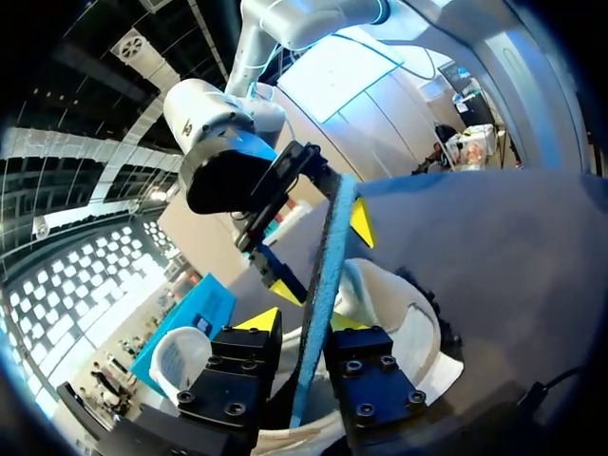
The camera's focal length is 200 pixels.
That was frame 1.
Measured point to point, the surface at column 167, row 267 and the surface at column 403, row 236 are 456.8 cm apart.
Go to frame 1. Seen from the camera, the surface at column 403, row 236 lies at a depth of 29.2 cm.
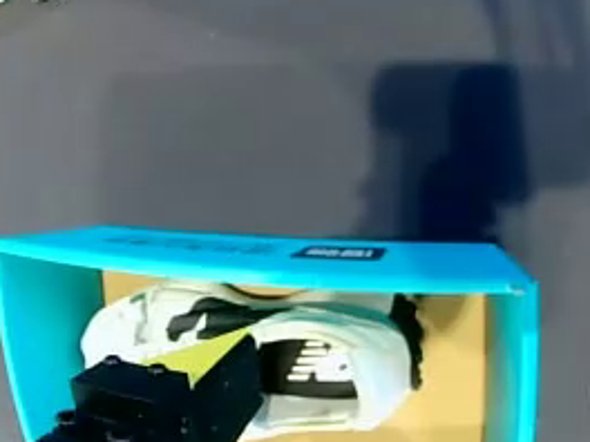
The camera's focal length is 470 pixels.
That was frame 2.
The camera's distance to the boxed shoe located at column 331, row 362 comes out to 33.1 cm.
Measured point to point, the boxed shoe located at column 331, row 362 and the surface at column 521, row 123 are 23.2 cm apart.
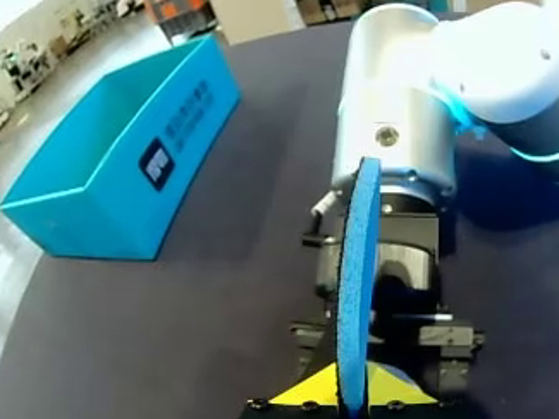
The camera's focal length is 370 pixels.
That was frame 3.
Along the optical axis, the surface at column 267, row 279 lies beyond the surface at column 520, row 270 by 10.1 cm.
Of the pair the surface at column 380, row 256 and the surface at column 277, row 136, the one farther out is the surface at column 277, row 136.
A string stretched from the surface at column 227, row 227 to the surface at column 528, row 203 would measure 34.9 cm.
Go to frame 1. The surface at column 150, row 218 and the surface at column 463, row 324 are 833.6 cm apart.
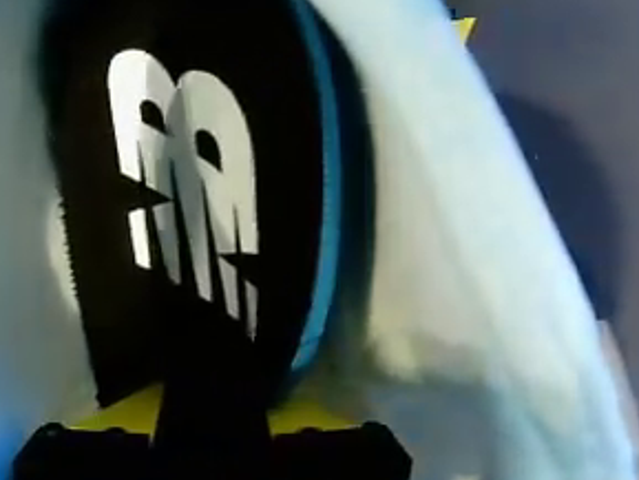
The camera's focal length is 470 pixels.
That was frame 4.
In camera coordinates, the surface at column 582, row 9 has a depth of 13.1 cm.
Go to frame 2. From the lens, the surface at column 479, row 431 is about 35.0 cm away.
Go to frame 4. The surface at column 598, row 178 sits 13.4 cm from the camera.
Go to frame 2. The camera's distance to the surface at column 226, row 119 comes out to 39.8 cm.
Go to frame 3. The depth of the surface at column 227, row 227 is 44.8 cm.
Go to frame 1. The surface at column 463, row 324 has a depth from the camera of 11.7 cm.
